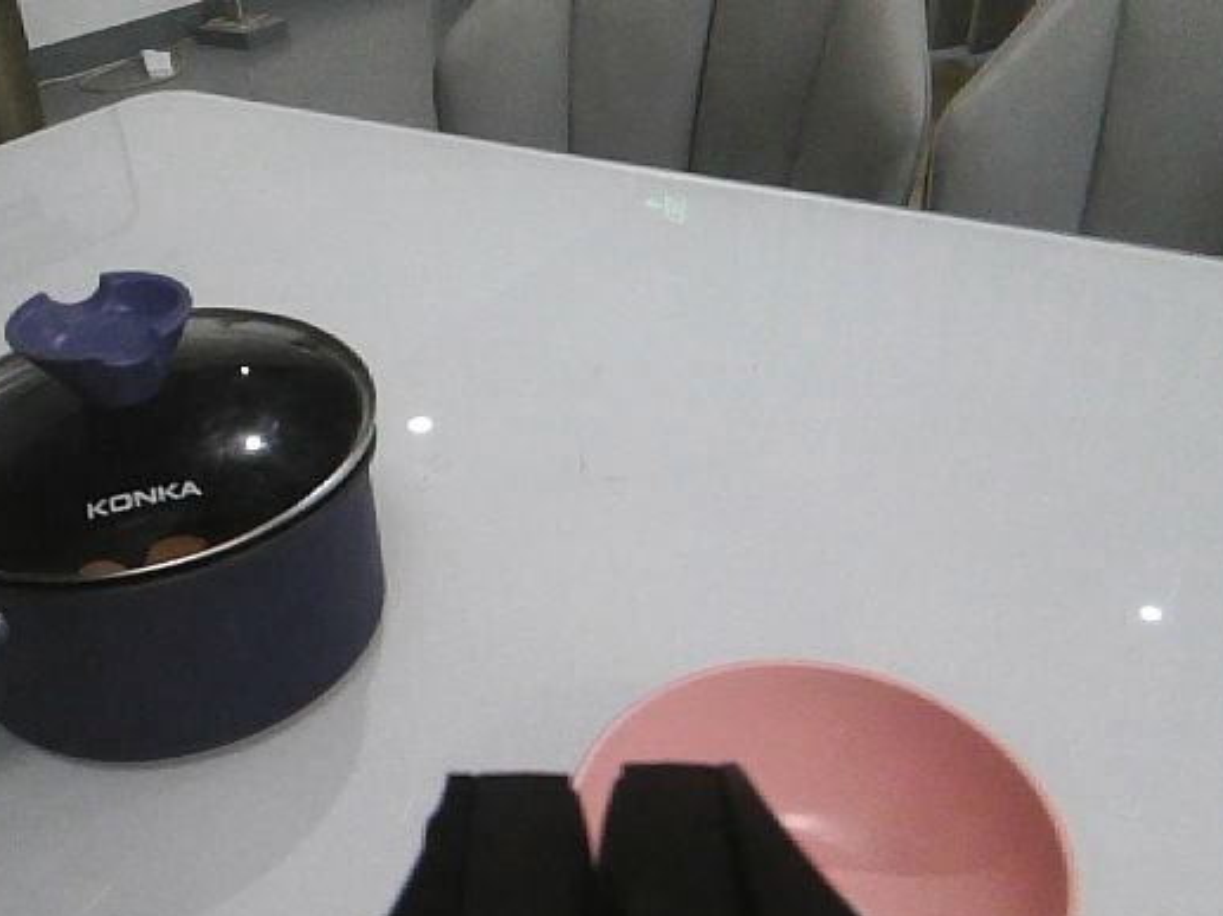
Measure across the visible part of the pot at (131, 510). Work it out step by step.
True size ≈ 17.0 cm
Edges: (71, 754), (171, 279)
Size in pixels = √((171 − 71)² + (754 − 279)²) = 485 px
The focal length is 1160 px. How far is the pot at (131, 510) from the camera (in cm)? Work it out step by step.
Distance = focal length × true size / size in pixels = 1160 × 17.0 / 485 = 40.7 cm
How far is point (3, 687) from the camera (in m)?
0.402
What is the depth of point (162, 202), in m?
0.873
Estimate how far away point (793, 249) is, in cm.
77.4
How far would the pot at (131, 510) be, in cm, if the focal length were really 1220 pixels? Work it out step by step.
Distance = focal length × true size / size in pixels = 1220 × 17.0 / 485 = 42.8 cm
